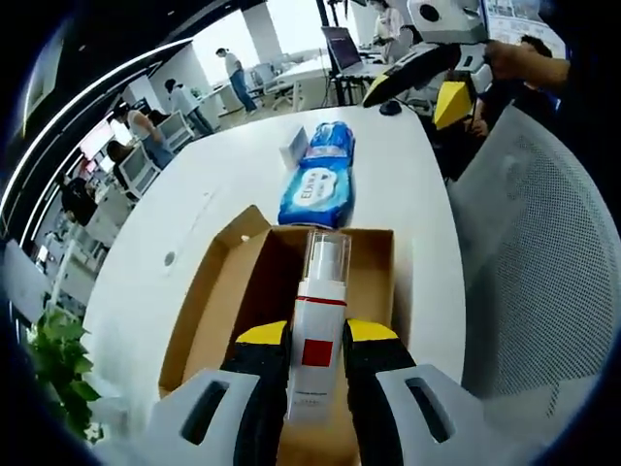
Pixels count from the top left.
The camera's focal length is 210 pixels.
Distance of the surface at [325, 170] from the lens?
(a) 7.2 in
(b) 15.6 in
(b)

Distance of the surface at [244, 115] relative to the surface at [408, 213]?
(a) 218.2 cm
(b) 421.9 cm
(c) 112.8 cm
(b)

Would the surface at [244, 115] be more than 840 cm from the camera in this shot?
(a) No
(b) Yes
(a)

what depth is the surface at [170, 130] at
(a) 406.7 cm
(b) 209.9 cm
(b)

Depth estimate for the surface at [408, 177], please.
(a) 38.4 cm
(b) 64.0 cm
(a)

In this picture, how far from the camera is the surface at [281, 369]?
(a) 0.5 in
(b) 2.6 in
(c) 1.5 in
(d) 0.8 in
(b)

